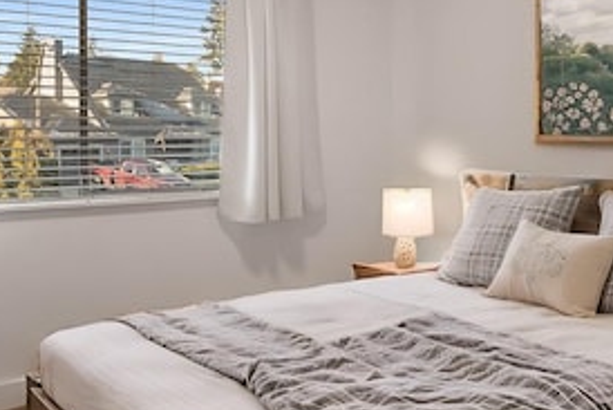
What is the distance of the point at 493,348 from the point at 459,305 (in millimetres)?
639

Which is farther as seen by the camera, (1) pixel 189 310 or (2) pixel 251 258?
(2) pixel 251 258

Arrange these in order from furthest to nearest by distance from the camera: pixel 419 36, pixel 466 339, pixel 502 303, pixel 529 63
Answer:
pixel 419 36, pixel 529 63, pixel 502 303, pixel 466 339

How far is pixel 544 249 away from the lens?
2945 millimetres

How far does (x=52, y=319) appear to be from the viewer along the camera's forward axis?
396 cm

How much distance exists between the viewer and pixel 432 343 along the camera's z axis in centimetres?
246

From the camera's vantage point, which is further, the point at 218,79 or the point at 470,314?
the point at 218,79

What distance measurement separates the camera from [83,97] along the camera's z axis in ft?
13.3

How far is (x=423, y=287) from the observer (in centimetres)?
339

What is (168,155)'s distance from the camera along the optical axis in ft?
14.1

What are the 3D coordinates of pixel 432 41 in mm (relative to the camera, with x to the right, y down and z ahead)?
(749, -964, 4444)

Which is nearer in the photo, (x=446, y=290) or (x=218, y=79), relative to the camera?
(x=446, y=290)

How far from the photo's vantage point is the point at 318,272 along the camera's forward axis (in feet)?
15.3

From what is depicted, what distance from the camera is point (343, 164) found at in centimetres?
469

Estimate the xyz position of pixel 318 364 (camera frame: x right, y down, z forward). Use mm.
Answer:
(46, 456, 2318)

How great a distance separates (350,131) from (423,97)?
0.50m

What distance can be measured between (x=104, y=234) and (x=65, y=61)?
876 millimetres

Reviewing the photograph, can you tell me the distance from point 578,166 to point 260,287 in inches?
75.2

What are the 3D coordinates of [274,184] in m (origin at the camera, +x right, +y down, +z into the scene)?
(-0.16, -0.12, 4.26)

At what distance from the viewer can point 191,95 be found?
4332mm

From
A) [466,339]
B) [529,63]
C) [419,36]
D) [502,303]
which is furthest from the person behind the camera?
[419,36]

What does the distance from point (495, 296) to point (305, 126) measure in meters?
1.73

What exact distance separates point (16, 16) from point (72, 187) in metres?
0.86
